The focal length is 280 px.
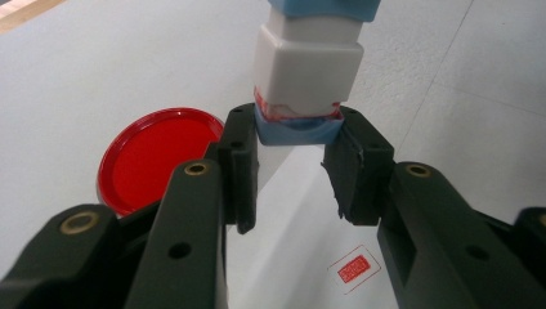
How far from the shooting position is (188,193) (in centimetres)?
6.6

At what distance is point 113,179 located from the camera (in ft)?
0.51

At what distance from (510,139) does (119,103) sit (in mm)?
263

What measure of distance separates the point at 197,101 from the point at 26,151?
0.12 m

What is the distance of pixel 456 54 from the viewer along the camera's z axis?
0.693 feet

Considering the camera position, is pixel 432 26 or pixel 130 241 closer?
pixel 130 241

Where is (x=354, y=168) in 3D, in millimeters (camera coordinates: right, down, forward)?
(23, 4, 80)

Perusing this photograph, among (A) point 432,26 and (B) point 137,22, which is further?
(B) point 137,22

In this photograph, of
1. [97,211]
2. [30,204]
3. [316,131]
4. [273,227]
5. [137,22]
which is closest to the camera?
[97,211]

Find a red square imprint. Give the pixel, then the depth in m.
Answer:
[353,269], 0.130 m

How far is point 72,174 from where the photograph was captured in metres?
0.18

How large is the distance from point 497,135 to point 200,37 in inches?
9.36

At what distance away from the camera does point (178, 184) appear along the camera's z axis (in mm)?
68

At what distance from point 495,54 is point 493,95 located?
47 millimetres

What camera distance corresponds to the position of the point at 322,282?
0.421ft

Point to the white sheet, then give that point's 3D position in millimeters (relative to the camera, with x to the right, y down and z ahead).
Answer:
(290, 258), at (8, 50, 136)

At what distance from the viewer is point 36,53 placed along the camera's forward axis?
10.29 inches

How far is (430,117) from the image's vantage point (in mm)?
178

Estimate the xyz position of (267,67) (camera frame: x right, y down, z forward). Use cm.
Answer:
(-0.2, -2.6, 8.3)
